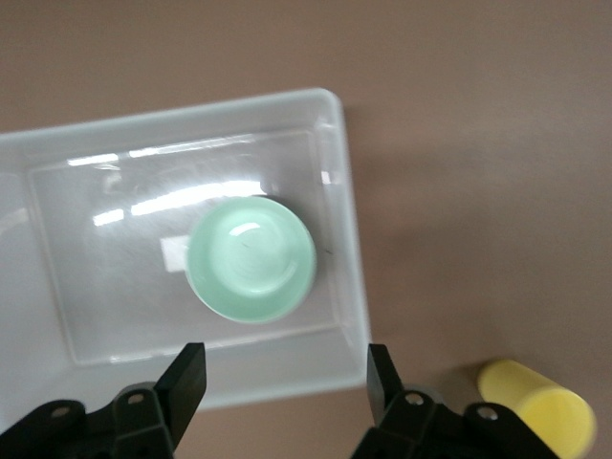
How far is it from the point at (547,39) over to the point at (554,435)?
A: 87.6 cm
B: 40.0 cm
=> B: 40.0 cm
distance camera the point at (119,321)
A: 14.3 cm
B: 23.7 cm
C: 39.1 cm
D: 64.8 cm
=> C: 39.1 cm
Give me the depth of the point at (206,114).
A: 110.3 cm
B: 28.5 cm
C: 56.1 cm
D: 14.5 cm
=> B: 28.5 cm
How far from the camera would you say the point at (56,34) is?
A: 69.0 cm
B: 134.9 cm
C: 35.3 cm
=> C: 35.3 cm
